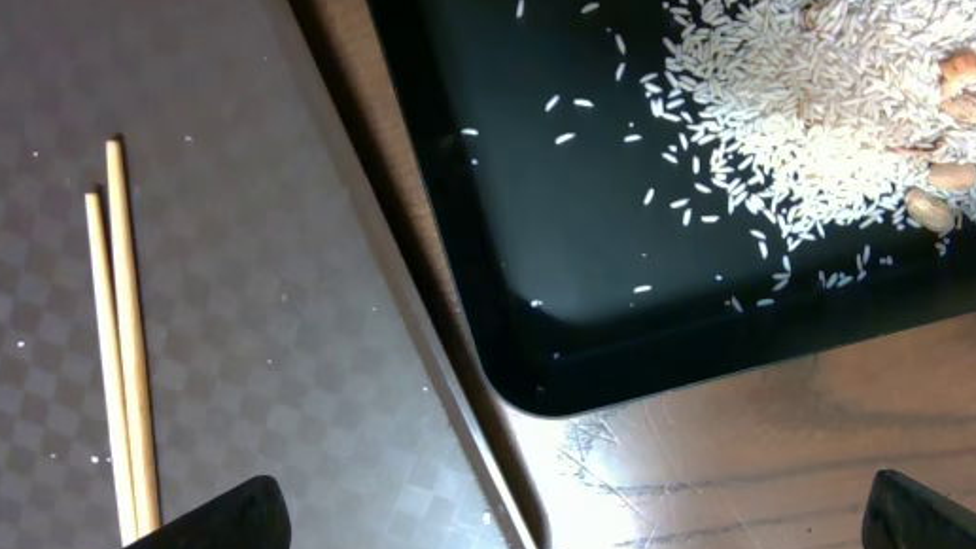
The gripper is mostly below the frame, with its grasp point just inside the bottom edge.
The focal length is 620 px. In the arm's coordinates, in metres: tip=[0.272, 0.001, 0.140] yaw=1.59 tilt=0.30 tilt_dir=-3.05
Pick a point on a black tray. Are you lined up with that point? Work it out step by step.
Black tray: at (555, 237)
Spot straight below the gripper: (573, 342)
Offset right in the image ≈ -0.008 m
Offset up in the image ≈ 0.040 m
Image right, in the arm's axes = (cos(yaw), sin(yaw)) = (cos(1.59), sin(1.59)) = (-0.019, 1.000)
Image up, in the arm's axes = (-sin(yaw), cos(yaw)) = (-1.000, -0.019)
Move = offset right · image right + offset up · image up = -0.008 · (-0.019, 1.000) + 0.040 · (-1.000, -0.019) = (-0.040, -0.009) m
Target = tip + move = (0.272, 0.001) + (-0.040, -0.009) = (0.232, -0.008) m
Distance to move = √((-0.040)² + (-0.009)²) = 0.041 m
Lined up (within 0.02 m)? 0.041 ≥ 0.02, so no
